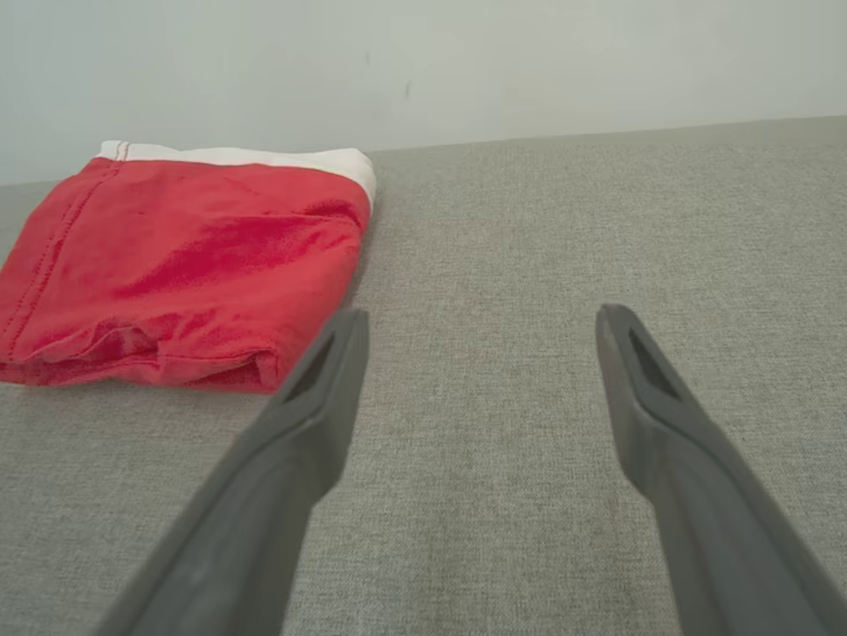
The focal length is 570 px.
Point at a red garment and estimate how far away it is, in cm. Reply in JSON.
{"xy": [177, 272], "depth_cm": 26.5}
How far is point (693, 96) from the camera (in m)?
0.578
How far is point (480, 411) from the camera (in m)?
0.223
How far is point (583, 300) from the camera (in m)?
0.267
